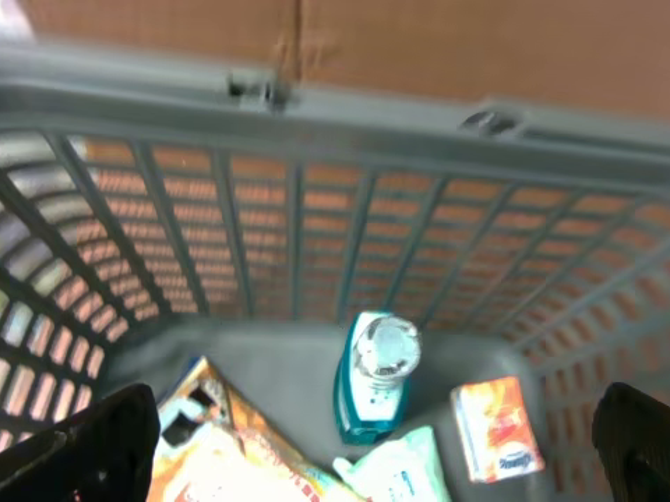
If someone behind the camera can't find the small orange packet near (501, 452), should I say check to the left or right of the bottle near (381, 354)?
(A) left
(B) right
B
If a bug swapped left and right in a detector, which object would it wrongly call the right one, the bottle near (381, 354) or the small orange packet near (501, 452)?
(A) the small orange packet
(B) the bottle
B
